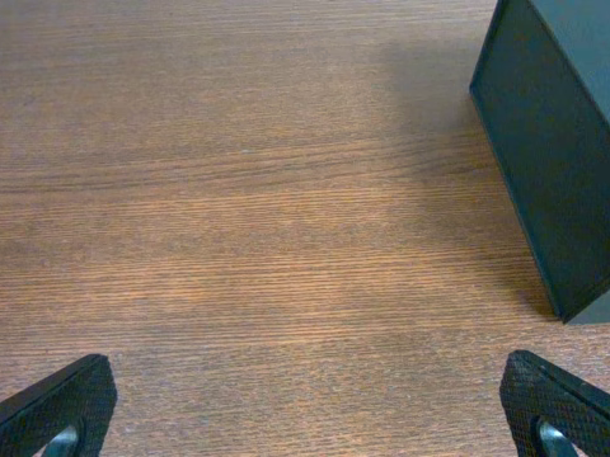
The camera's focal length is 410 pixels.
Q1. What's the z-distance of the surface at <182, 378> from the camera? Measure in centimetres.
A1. 19.7 centimetres from the camera.

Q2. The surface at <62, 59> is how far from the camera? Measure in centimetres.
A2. The depth is 34.6 centimetres.

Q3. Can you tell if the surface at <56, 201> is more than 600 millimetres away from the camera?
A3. No.

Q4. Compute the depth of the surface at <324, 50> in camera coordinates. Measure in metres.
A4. The camera is 0.337 metres from the surface at <324, 50>.

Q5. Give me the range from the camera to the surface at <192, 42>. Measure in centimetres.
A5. The surface at <192, 42> sits about 35.0 centimetres away.

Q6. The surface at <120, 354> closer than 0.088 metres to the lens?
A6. No.

